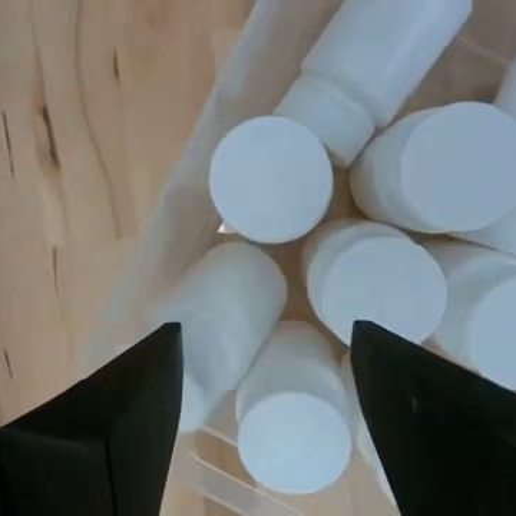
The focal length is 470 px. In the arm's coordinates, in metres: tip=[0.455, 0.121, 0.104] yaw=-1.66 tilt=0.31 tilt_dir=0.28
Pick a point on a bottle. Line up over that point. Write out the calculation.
Bottle: pixel (387, 36)
Going straight down, the gripper lands at: (277, 306)
Offset right in the picture ≈ 0.037 m
Offset up in the picture ≈ 0.093 m
Picture right, in the arm's axes = (cos(yaw), sin(yaw)) = (cos(-1.66), sin(-1.66)) = (-0.089, -0.996)
Picture up, in the arm's axes = (-sin(yaw), cos(yaw)) = (0.996, -0.089)
Move = offset right * picture right + offset up * picture up = 0.037 * (-0.089, -0.996) + 0.093 * (0.996, -0.089) = (0.089, -0.045) m
New position = tip + move = (0.455, 0.121) + (0.089, -0.045) = (0.544, 0.076) m
Length of the move = sqrt(0.089^2 + (-0.045)^2) = 0.100 m
Lined up before moving (within 0.02 m)? 0.100 >= 0.02, so no
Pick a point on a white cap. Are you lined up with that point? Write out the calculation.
White cap: pixel (273, 181)
Going straight down, the gripper lands at: (277, 306)
Offset right in the picture ≈ -0.001 m
Offset up in the picture ≈ 0.041 m
Picture right, in the arm's axes = (cos(yaw), sin(yaw)) = (cos(-1.66), sin(-1.66)) = (-0.089, -0.996)
Picture up, in the arm's axes = (-sin(yaw), cos(yaw)) = (0.996, -0.089)
Move = offset right * picture right + offset up * picture up = -0.001 * (-0.089, -0.996) + 0.041 * (0.996, -0.089) = (0.041, -0.003) m
New position = tip + move = (0.455, 0.121) + (0.041, -0.003) = (0.496, 0.118) m
Length of the move = sqrt(0.041^2 + (-0.003)^2) = 0.041 m
Lined up (within 0.02 m)? 0.041 >= 0.02, so no
